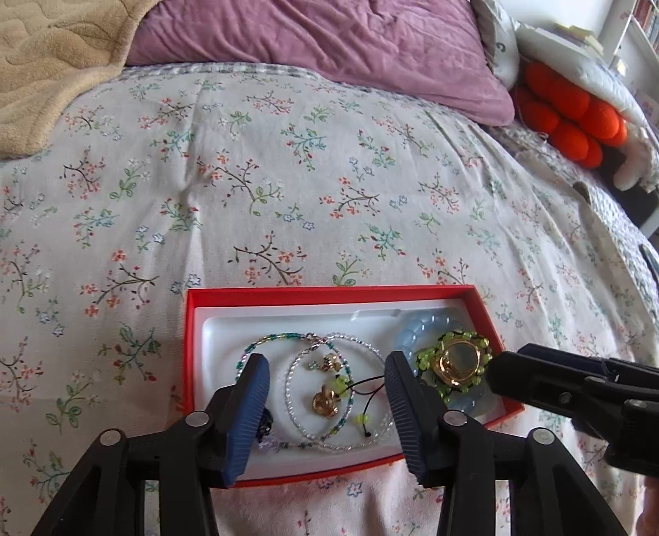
Between the small gold earring at (x=325, y=402) and the flowered bedspread at (x=288, y=173), the one that comes first in depth is the small gold earring.
Between the spot at pixel (x=317, y=229) and the spot at pixel (x=276, y=525), the lens is nearest to the spot at pixel (x=276, y=525).
The camera sees the red box at (x=479, y=311) at a depth of 18.3 cm.
From where the picture was taken, the spot at pixel (x=467, y=56) is about 47.5 cm away.
In this image, the depth of the spot at pixel (x=304, y=110) is roughly 30.3 cm.
Looking through the camera, the spot at pixel (x=381, y=452) is about 13.0 cm away.
The distance from the camera to the spot at pixel (x=123, y=61) comes out to 31.3 cm.
Looking through the camera, the spot at pixel (x=223, y=342) is about 14.2 cm away.
